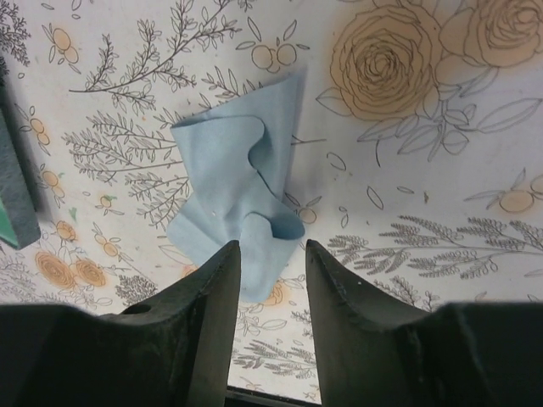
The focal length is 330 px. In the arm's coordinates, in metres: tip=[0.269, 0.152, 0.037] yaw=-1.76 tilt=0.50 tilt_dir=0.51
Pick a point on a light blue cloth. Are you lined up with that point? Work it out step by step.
Light blue cloth: pixel (234, 146)
Where the gripper would land: (286, 224)
Gap right in the picture ≈ -0.026 m
Gap up in the picture ≈ 0.039 m
Picture right, in the arm's axes = (cos(yaw), sin(yaw)) = (cos(-1.76), sin(-1.76)) = (-0.188, -0.982)
Picture up, in the arm's axes = (-sin(yaw), cos(yaw)) = (0.982, -0.188)
Move = gap right × picture right + gap up × picture up = -0.026 × (-0.188, -0.982) + 0.039 × (0.982, -0.188) = (0.043, 0.018) m
New position = tip + move = (0.269, 0.152) + (0.043, 0.018) = (0.312, 0.170) m
Length of the move = √(0.043² + 0.018²) = 0.047 m
Lined up (within 0.02 m)? 0.047 ≥ 0.02, so no
